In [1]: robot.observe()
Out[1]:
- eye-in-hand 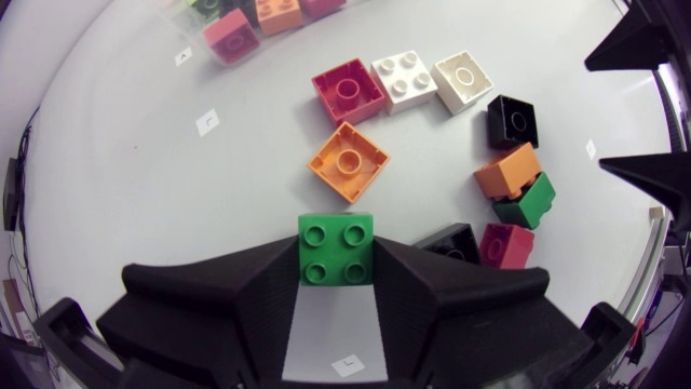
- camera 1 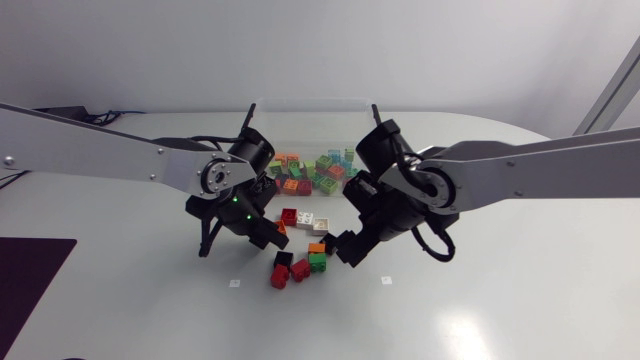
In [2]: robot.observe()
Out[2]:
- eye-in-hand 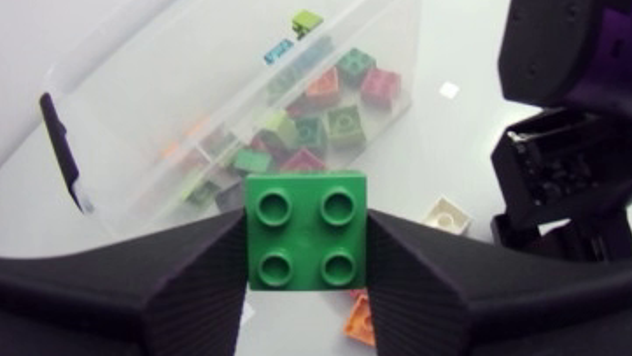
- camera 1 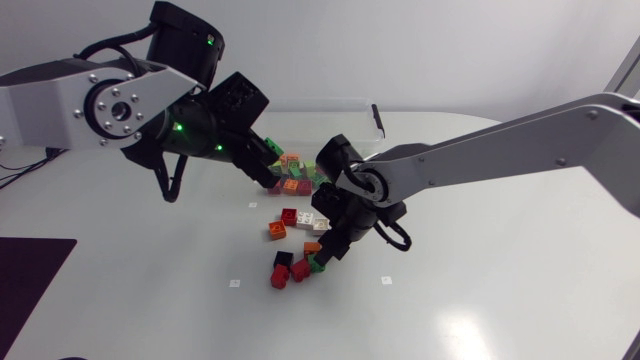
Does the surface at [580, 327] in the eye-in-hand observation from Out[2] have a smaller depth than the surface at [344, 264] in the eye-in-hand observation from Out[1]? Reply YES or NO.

YES

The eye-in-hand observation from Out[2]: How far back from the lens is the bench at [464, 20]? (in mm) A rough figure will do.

406

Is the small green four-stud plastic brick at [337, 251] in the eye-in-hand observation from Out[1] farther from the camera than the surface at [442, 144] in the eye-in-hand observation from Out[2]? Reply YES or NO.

NO

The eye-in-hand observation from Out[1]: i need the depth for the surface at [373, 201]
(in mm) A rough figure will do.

144

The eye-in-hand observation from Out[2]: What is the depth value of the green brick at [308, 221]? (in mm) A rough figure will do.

96

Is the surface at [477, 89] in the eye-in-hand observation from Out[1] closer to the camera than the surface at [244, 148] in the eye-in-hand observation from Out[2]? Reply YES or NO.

YES

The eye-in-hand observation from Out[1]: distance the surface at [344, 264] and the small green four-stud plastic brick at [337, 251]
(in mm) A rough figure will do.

6

